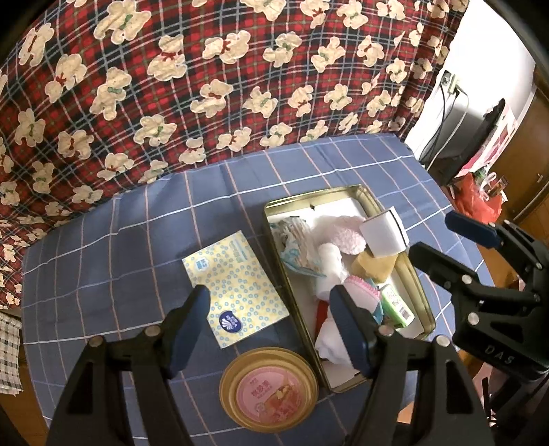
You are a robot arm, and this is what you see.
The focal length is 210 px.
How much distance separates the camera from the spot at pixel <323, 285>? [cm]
Somewhere near 25.3 centimetres.
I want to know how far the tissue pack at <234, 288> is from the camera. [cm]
Depth: 24.1 centimetres.
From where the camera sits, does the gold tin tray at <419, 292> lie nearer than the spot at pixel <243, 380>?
No
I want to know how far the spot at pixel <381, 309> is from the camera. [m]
The depth is 0.235 metres.
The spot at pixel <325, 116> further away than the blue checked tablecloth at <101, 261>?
Yes
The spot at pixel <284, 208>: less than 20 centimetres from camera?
No
